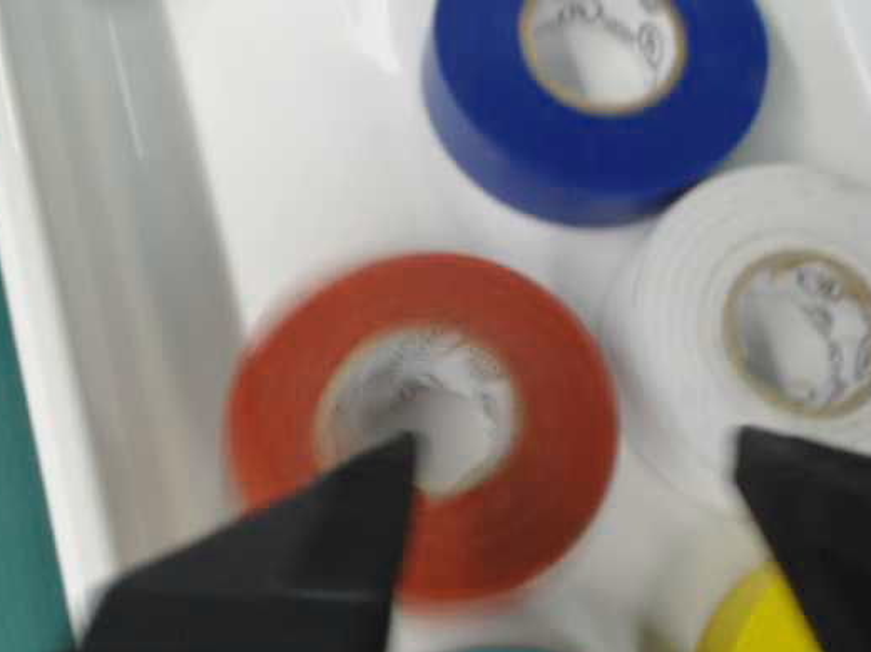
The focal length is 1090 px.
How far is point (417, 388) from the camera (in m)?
0.227
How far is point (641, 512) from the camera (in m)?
0.233
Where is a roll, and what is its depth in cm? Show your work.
Position in the image: (582, 109)
Endpoints: (430, 112), (754, 112)
Span in the image = 754 - 430 = 324 px
Physical span ~ 6.8 cm
Depth = focal length * physical span / span in the image = 1090 * 6.8 / 324 = 22.9 cm
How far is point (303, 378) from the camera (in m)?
0.203
